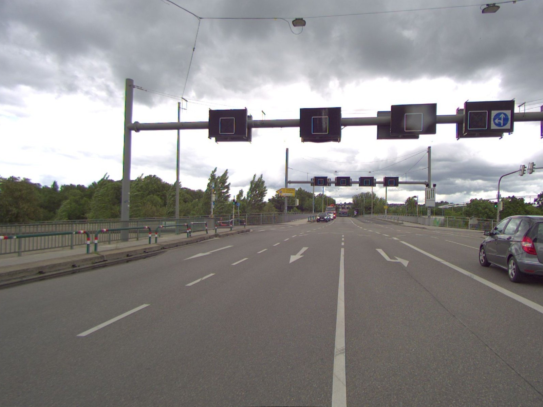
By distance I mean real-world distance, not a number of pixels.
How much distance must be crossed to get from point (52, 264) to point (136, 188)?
39.8 meters

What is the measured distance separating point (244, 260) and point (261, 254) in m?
1.47

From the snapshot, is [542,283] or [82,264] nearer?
[542,283]

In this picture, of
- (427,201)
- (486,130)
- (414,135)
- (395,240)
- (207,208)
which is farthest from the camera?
(207,208)

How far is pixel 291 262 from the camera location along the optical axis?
33.1 feet

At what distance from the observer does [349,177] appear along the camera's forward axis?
153 ft

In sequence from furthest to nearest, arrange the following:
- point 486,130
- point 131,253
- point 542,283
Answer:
point 486,130, point 131,253, point 542,283

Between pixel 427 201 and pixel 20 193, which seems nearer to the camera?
pixel 427 201

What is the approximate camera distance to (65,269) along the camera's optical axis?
361 inches

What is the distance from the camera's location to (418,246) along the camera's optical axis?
1515 cm

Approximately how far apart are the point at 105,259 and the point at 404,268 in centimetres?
899

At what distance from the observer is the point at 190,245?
1549 cm

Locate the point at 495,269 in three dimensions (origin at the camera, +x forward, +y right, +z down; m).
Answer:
(9.21, 6.38, 1.81)

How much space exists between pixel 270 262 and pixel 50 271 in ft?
19.0

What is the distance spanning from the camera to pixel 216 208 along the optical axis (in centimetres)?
4298

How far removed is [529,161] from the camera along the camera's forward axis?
30560 millimetres

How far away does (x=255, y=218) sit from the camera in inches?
1681

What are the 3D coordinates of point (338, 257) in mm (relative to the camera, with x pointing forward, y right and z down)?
(11045, 2255, 1748)

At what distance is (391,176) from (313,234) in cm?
2654

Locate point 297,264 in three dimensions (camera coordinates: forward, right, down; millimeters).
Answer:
(9820, 764, 1740)

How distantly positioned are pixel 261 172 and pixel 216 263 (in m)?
33.5

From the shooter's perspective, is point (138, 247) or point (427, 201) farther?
point (427, 201)

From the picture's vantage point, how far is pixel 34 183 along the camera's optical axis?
50638mm
